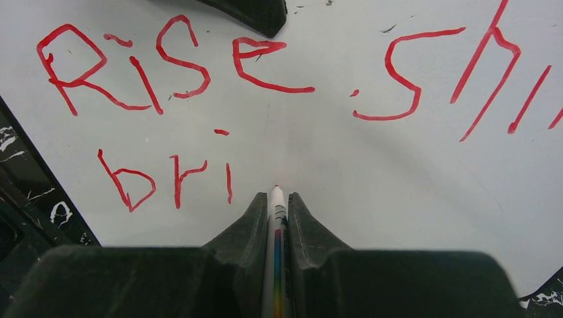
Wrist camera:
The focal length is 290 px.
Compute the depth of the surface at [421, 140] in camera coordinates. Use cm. Estimated at 17.7cm.
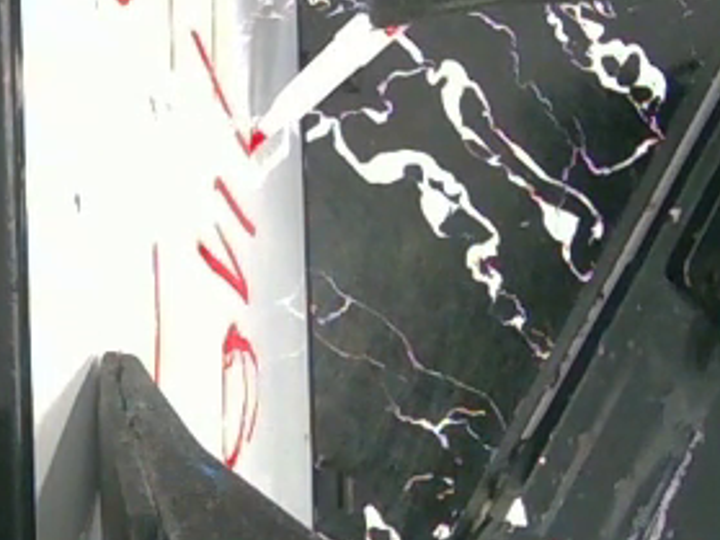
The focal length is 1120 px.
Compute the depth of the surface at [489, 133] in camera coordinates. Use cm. Estimated at 47.5cm.
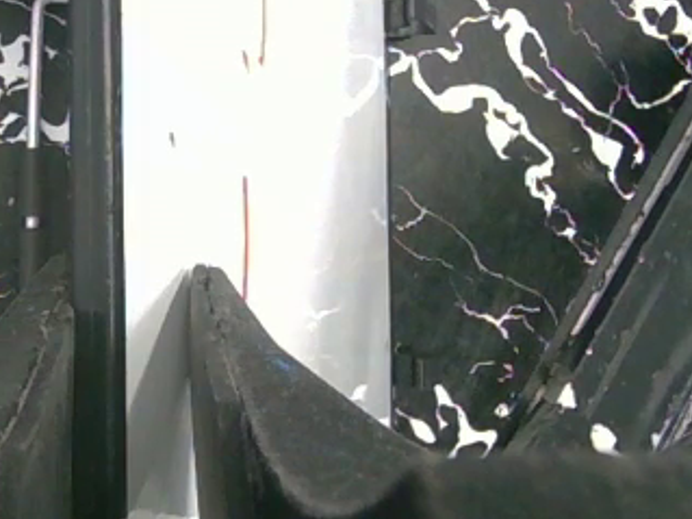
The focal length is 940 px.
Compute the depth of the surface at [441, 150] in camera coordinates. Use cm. Estimated at 43.7cm.
